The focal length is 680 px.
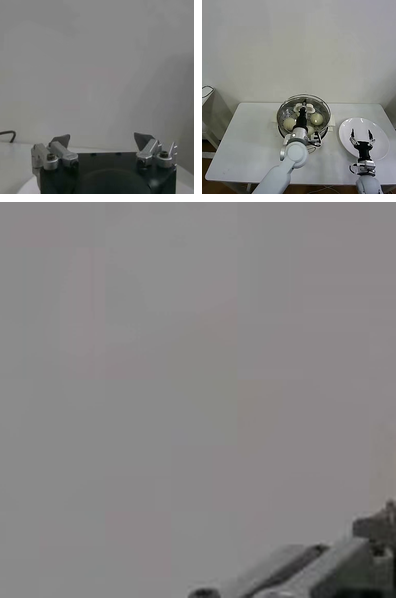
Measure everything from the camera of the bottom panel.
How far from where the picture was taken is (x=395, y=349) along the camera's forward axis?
45.2 cm

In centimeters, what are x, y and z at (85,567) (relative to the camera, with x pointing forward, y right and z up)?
(49.5, -7.1, -11.2)

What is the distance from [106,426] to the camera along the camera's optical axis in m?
0.490

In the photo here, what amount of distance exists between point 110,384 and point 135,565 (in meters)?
0.124

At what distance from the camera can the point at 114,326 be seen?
487 millimetres

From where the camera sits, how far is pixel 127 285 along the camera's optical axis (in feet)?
1.590

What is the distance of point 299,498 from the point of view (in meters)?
0.468

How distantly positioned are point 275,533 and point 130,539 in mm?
97

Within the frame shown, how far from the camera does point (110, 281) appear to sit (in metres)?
0.486

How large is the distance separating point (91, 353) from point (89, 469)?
78 mm

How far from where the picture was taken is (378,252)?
1.482 ft

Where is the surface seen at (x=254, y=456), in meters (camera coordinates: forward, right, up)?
(0.473, 0.040, -0.039)

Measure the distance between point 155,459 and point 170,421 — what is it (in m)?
0.027

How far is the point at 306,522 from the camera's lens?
46.8 cm

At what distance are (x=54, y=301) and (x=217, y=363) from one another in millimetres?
116

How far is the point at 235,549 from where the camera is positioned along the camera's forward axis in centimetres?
47.8

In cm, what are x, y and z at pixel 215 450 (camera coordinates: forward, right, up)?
(47.8, 1.4, -3.4)

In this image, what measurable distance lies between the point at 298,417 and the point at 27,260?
21.0 centimetres
